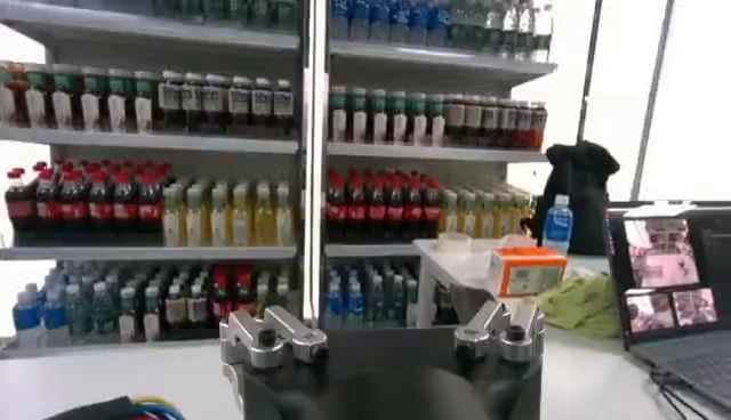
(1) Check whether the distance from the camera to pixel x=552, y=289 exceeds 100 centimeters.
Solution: Nope
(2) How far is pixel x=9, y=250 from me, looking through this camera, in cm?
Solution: That's 112.9 centimeters.
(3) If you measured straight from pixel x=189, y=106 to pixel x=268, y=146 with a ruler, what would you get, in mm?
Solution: approx 281 millimeters
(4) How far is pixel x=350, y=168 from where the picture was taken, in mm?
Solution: That's 1615 millimeters.
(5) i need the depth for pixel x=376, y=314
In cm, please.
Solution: Estimated at 142.6 centimeters.
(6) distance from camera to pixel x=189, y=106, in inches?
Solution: Depth: 47.7 inches.
